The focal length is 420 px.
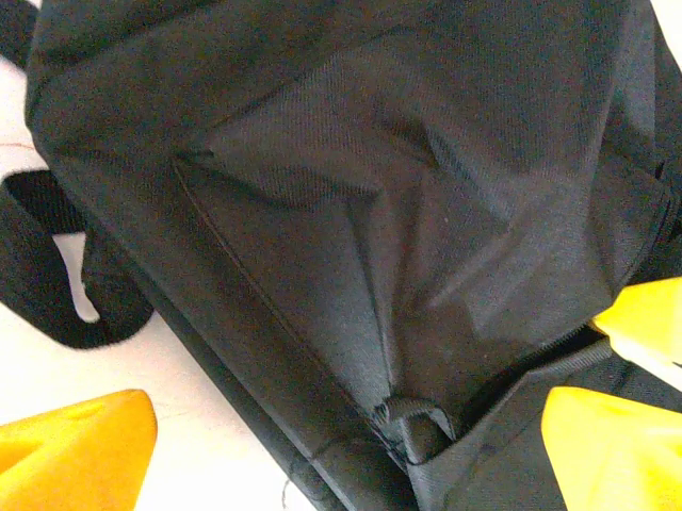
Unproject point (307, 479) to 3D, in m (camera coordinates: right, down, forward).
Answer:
(-0.013, 0.087, 0.161)

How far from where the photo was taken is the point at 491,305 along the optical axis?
17.3 cm

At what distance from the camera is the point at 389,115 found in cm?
15.7

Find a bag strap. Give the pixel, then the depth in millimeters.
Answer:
(52, 287), 146 millimeters

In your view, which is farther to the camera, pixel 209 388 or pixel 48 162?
pixel 209 388

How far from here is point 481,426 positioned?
0.169 meters

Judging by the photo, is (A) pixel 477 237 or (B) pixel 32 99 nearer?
(B) pixel 32 99

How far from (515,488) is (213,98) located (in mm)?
207

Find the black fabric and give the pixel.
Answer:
(405, 213)

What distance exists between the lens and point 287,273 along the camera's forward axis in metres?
0.151

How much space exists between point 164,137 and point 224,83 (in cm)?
2.9

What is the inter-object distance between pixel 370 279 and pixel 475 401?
0.072 metres

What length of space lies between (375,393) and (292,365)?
0.034 m

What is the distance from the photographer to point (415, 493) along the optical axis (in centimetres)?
16.7

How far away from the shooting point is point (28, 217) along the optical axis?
0.141 metres

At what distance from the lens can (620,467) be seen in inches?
2.71

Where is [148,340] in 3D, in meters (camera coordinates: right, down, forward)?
(-0.080, 0.035, 0.172)

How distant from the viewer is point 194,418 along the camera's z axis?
17.7 cm
